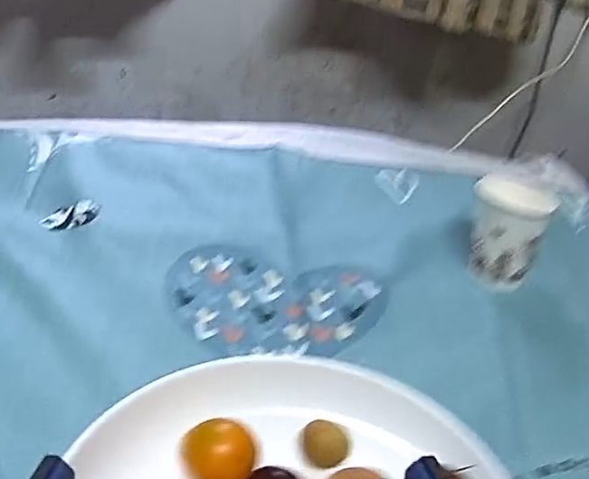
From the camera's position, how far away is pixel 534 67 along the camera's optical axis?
1.079 m

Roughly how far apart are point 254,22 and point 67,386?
0.833 m

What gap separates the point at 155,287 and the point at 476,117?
3.129 ft

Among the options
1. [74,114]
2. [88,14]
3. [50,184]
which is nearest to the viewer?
[50,184]

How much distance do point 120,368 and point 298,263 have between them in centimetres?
17.0

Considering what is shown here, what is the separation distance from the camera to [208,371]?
0.994 ft

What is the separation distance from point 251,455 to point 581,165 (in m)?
1.247

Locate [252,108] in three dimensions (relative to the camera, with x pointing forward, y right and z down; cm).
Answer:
(108.4, -7.9, -26.2)

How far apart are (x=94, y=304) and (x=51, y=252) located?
0.069 meters

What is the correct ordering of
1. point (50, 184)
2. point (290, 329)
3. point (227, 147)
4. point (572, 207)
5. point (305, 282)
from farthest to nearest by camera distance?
point (572, 207)
point (227, 147)
point (50, 184)
point (305, 282)
point (290, 329)

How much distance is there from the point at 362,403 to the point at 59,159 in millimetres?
368

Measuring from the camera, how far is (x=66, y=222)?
17.01 inches

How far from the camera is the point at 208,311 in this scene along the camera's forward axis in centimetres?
38.8

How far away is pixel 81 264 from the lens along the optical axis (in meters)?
0.394

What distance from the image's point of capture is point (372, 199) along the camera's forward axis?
0.536 meters

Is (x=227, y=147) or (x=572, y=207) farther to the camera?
(x=572, y=207)

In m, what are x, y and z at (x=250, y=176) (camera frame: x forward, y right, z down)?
(0.527, -0.041, -0.061)

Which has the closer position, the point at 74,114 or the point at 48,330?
the point at 48,330

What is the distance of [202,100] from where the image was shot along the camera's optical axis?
3.464 ft

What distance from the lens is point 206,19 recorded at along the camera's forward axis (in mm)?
959

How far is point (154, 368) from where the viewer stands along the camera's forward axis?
0.336 metres

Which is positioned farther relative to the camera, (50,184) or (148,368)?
(50,184)

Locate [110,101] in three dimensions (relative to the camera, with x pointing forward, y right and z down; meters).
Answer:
(1.021, -0.349, -0.276)
